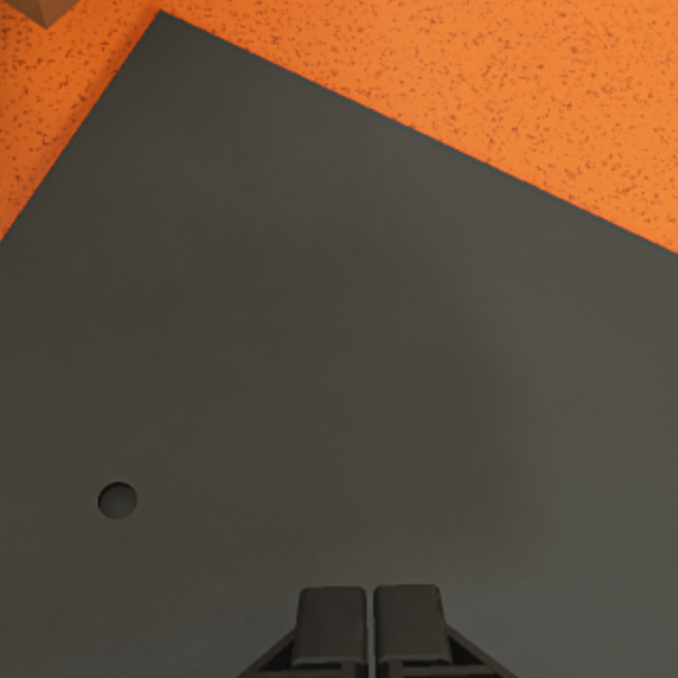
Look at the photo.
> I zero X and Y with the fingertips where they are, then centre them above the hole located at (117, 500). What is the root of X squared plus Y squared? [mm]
49
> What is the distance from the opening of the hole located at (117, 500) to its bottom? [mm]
4
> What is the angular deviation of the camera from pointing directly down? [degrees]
25
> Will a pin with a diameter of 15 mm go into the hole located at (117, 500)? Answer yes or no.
No
